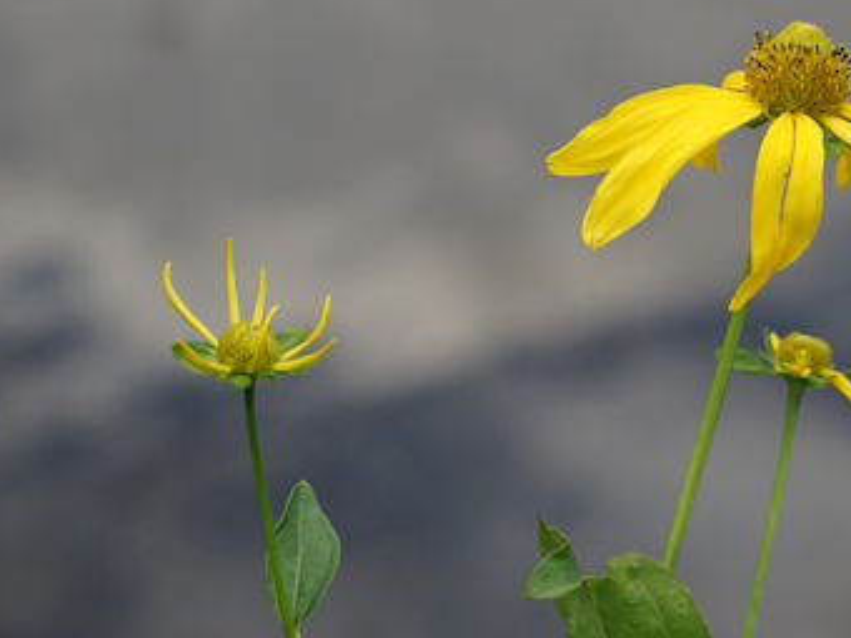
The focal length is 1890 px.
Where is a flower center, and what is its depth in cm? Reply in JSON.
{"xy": [799, 71], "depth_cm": 31.7}
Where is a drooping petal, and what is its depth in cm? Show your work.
Location: (631, 126)
Opposite edges: (549, 168), (737, 93)
Size in pixels = sqrt((737 - 549)^2 + (168 - 93)^2) = 202 px
True size ≈ 3.3 cm
Distance from the camera = focal length * true size / size in pixels = 1890 * 3.3 / 202 = 30.9 cm
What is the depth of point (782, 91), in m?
0.32
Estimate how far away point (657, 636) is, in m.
0.31
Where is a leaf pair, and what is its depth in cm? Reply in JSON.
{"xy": [629, 626], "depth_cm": 30.8}
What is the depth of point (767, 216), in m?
0.29
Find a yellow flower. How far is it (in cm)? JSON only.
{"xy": [784, 158], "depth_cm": 29.8}
